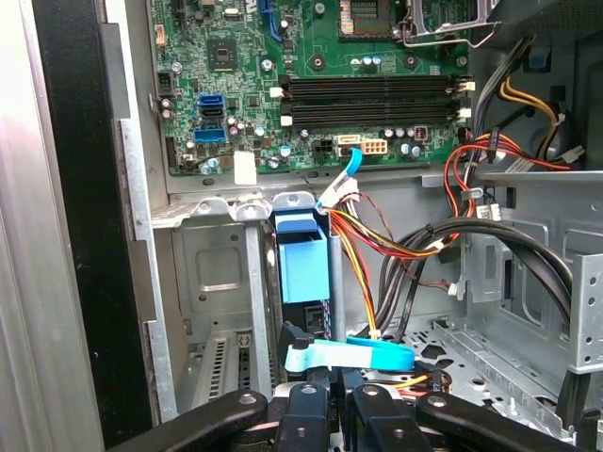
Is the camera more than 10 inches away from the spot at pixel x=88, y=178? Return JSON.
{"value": false}
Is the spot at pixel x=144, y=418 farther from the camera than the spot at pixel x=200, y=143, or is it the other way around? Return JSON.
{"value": "spot at pixel x=200, y=143"}
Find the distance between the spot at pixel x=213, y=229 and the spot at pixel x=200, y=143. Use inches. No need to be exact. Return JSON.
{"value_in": 3}
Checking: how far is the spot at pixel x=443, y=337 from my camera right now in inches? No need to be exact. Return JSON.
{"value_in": 13}
